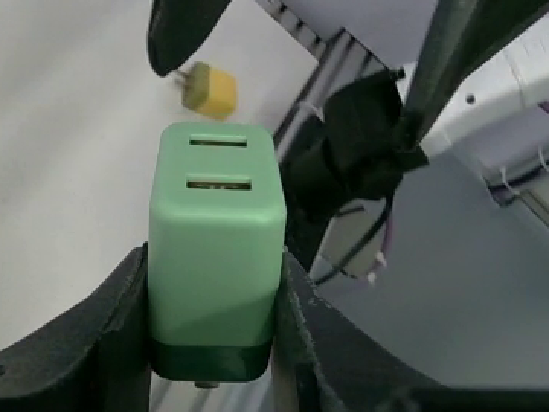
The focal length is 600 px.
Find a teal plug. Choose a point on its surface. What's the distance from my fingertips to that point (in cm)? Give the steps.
Where the fingertips would meet: pixel (219, 264), depth ≈ 14.9 cm
Teal plug: pixel (217, 197), depth ≈ 11.3 cm
Ahead = object depth - fingertip depth = 11.3 - 14.9 = -3.6 cm
Right of the fingertips ≈ 0.1 cm
Down from the fingertips ≈ -1.7 cm
Distance = √(ahead² + right² + down²) = √((-3.6)² + 0.1² + (-1.7)²) = 4.0 cm
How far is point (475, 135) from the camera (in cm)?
78.7
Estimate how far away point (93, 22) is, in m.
0.535
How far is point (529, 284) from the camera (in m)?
0.751
